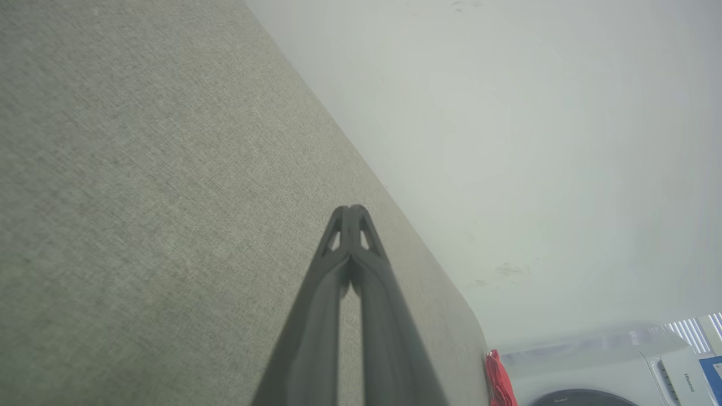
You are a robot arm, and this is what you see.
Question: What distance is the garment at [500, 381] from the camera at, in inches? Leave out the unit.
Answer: 20.7

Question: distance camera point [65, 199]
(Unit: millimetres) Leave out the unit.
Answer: 125

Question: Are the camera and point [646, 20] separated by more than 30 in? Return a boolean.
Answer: False

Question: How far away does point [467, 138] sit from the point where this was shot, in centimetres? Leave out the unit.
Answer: 62.8

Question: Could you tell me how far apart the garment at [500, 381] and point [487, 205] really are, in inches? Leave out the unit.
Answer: 15.7

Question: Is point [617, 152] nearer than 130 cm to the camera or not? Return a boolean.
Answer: True

